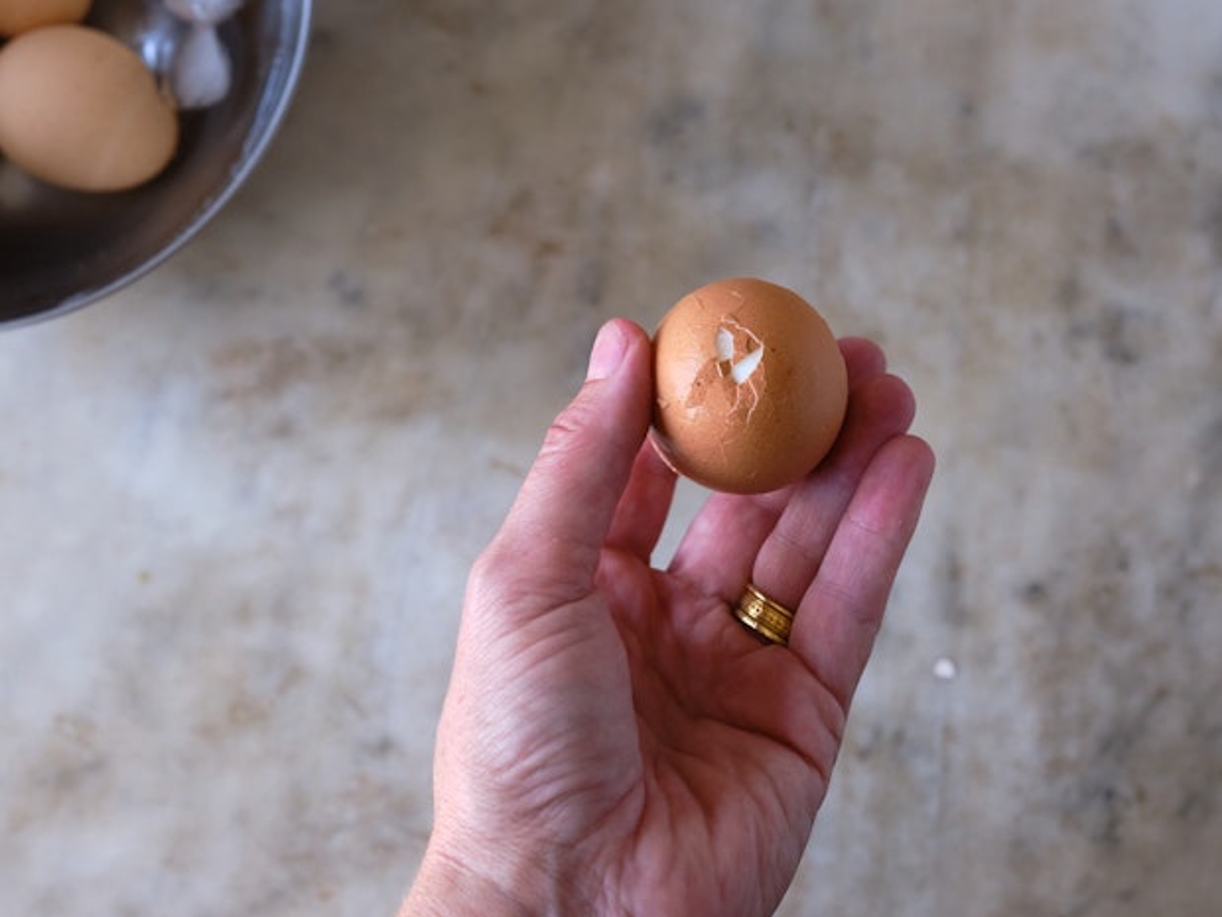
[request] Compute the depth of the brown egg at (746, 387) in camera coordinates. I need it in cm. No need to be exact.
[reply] approx. 38 centimeters
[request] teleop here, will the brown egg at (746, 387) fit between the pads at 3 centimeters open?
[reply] no
